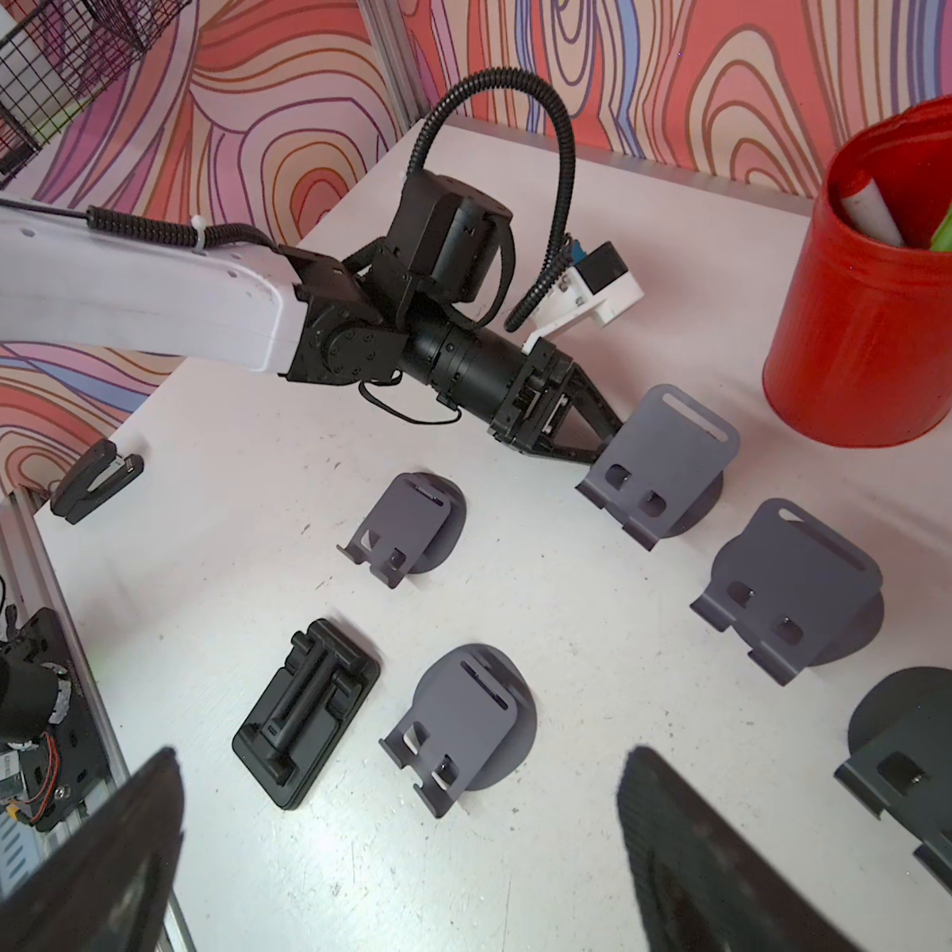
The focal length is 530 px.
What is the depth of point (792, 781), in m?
0.29
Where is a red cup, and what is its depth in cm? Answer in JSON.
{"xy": [895, 319], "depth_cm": 27.1}
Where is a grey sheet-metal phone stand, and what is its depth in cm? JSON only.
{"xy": [794, 586], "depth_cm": 28.3}
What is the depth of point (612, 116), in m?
0.57
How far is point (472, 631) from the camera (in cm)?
39.6
